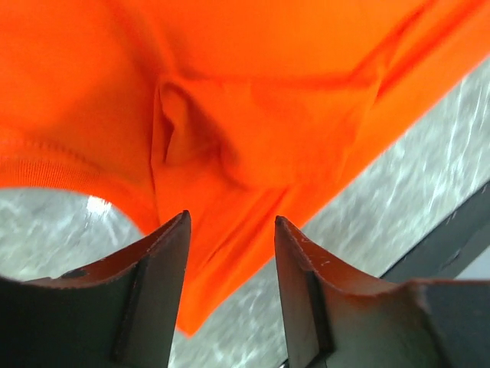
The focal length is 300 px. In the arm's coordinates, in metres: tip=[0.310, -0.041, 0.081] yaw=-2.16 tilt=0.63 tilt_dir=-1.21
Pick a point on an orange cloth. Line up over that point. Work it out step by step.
Orange cloth: pixel (233, 111)
Going straight down, the gripper lands at: (200, 180)
Error right in the picture ≈ 0.023 m
Error up in the picture ≈ 0.045 m
Picture right, in the arm's axes = (cos(yaw), sin(yaw)) = (cos(-2.16), sin(-2.16)) = (-0.556, -0.831)
Picture up, in the arm's axes = (-sin(yaw), cos(yaw)) = (0.831, -0.556)
Move = error right × picture right + error up × picture up = 0.023 × (-0.556, -0.831) + 0.045 × (0.831, -0.556) = (0.025, -0.044) m
Target = tip + move = (0.310, -0.041) + (0.025, -0.044) = (0.335, -0.085) m
Length of the move = √(0.025² + (-0.044)²) = 0.051 m
Lined up already (within 0.02 m)? 0.051 ≥ 0.02, so no
